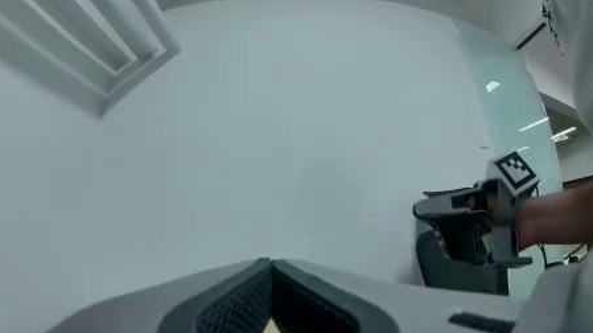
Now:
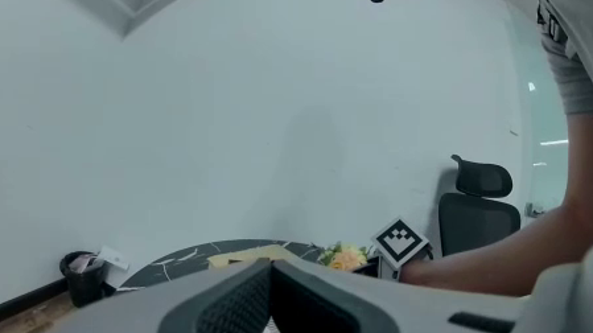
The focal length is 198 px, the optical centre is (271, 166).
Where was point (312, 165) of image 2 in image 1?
[290, 229]
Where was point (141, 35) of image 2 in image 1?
[116, 115]
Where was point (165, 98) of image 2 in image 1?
[145, 179]
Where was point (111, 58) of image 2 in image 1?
[90, 139]
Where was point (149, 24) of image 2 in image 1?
[122, 104]
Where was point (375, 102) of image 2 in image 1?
[341, 157]
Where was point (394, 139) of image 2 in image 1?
[364, 188]
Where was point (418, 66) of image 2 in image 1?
[376, 112]
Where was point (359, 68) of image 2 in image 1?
[321, 126]
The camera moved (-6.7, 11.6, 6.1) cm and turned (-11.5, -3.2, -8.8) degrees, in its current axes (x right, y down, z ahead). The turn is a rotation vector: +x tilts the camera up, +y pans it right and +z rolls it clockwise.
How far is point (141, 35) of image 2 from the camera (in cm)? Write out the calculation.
Same point in image 1: (116, 115)
Lens distortion: too large to triangulate
Depth by eye ~ 92.3 cm
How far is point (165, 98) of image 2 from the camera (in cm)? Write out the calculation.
Same point in image 1: (145, 179)
Lens distortion: too large to triangulate
Depth by eye ~ 88.3 cm
